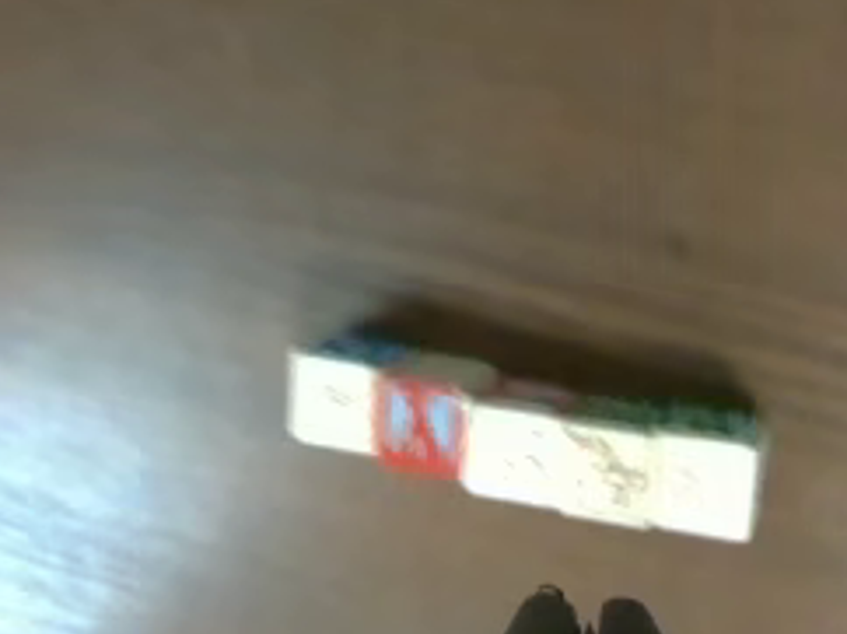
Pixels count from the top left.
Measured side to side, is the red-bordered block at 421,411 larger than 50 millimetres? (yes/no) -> no
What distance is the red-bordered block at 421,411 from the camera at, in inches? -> 14.2 inches
